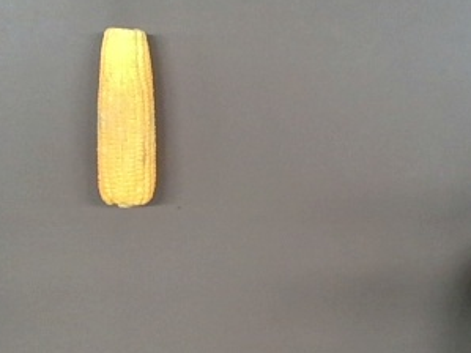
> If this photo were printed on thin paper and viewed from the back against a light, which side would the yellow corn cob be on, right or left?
Right
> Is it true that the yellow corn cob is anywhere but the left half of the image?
No
